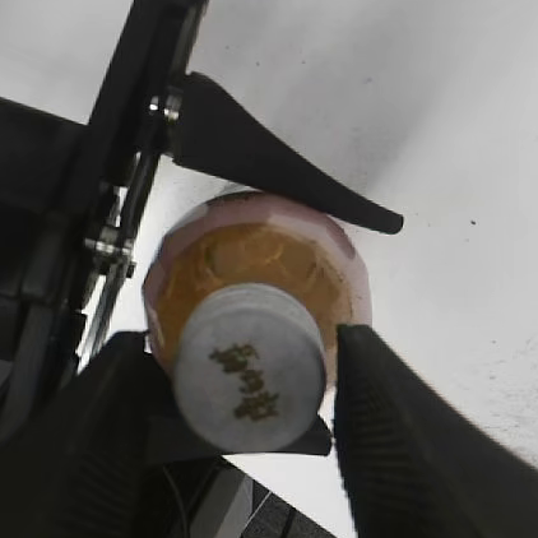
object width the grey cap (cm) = 2.7
